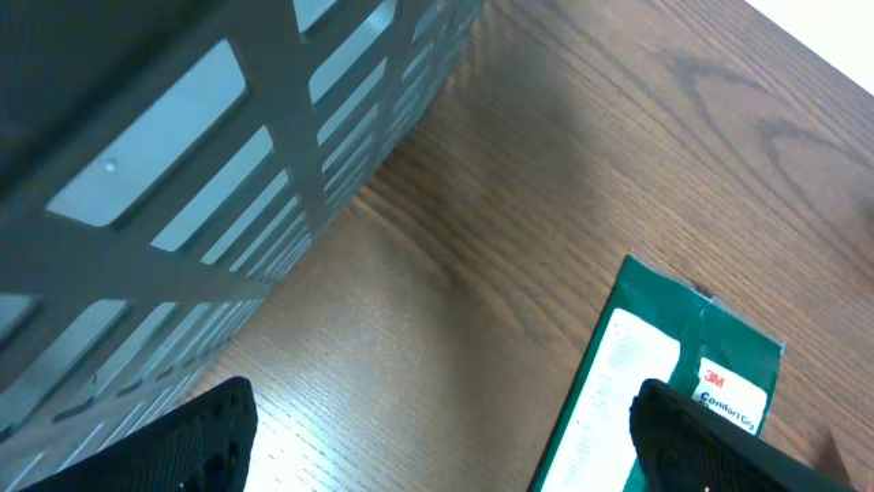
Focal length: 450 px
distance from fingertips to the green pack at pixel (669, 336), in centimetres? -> 26.5 centimetres.
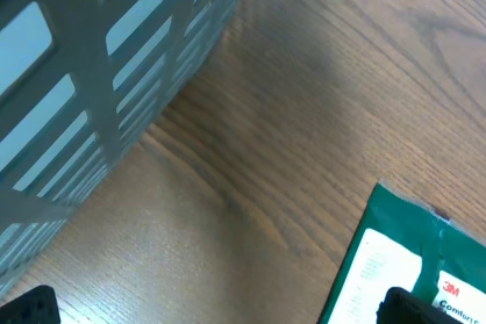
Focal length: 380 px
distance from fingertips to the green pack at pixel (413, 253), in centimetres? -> 26.5 centimetres.
